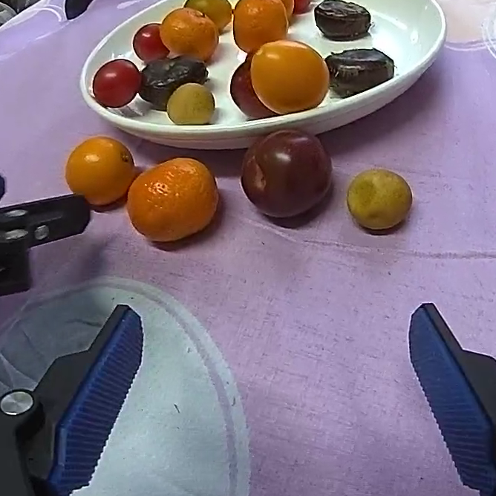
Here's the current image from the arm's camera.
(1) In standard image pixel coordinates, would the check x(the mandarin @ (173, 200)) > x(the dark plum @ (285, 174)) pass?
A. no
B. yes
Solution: A
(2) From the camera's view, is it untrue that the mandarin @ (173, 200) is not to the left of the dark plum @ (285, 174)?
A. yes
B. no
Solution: A
